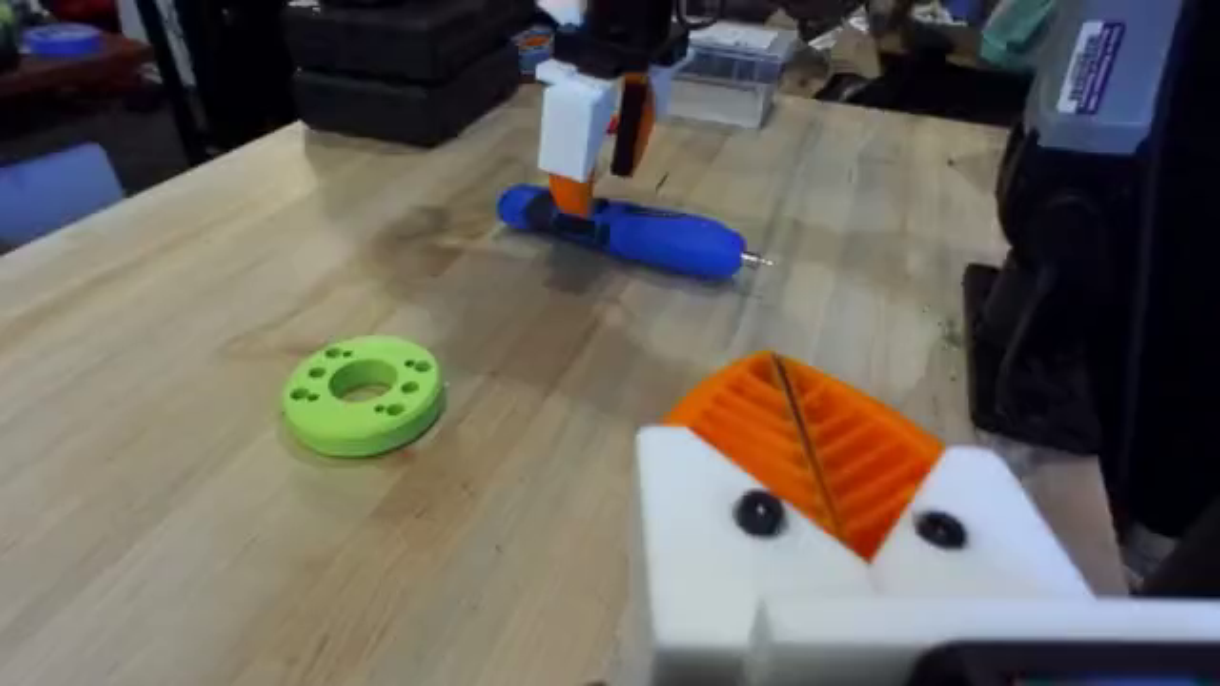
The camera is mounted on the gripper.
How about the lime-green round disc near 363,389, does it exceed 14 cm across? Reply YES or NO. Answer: NO
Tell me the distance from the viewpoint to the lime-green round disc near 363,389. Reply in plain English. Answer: About 42.0 cm from the camera.
